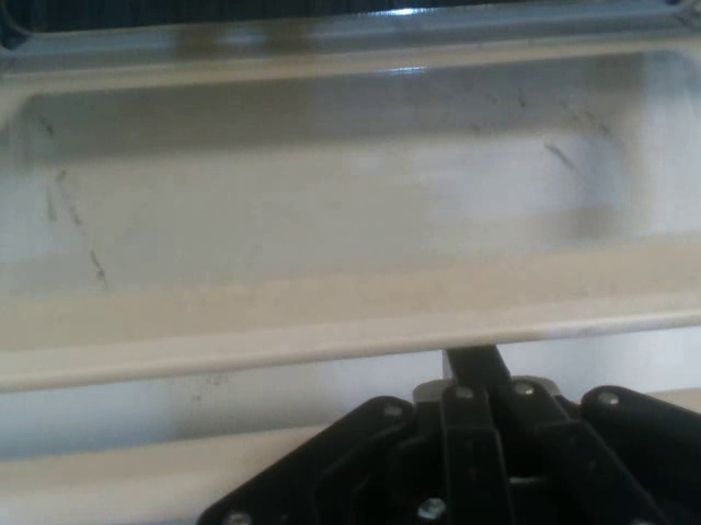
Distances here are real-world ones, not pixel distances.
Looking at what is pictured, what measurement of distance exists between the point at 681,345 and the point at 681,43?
0.189 meters

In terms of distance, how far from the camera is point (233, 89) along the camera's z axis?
1.318 feet

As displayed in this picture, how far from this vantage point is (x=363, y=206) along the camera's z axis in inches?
14.96

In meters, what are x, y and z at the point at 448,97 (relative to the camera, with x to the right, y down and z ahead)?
(0.059, -0.100, 0.403)

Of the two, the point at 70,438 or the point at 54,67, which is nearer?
the point at 70,438

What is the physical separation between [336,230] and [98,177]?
0.459 ft

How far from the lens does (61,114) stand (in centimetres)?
39.4

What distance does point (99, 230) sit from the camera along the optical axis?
14.64 inches

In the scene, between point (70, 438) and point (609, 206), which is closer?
point (70, 438)

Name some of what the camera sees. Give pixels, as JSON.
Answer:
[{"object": "handle bar", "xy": [274, 345]}]

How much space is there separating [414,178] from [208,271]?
0.129m

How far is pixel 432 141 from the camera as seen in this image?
0.393 metres

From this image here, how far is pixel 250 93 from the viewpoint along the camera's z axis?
0.401 meters

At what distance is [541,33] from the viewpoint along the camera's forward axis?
38.9 cm

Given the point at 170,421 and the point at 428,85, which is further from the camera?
the point at 428,85

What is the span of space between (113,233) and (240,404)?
0.120 metres

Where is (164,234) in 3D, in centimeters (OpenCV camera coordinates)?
(-10.4, -1.5, 37.2)

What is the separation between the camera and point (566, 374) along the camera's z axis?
0.366 meters
